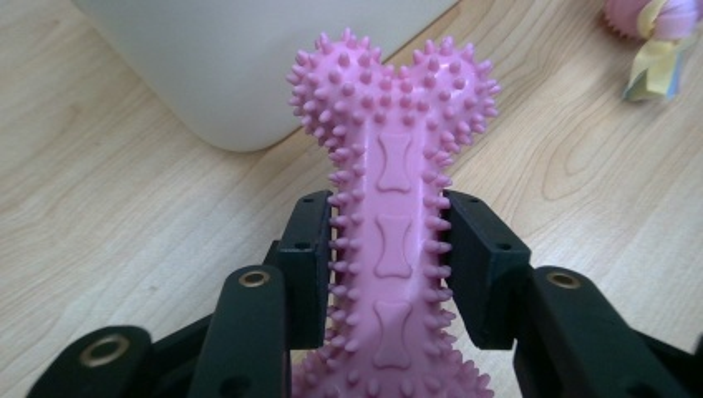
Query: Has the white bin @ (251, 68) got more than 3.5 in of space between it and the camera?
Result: Yep.
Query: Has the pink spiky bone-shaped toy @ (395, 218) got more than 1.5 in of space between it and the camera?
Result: Yep.
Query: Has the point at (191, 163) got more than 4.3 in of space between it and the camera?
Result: Yep.
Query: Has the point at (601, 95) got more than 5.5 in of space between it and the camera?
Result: Yep.
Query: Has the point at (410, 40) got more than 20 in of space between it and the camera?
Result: Nope.
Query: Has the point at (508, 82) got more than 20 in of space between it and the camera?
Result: Nope.
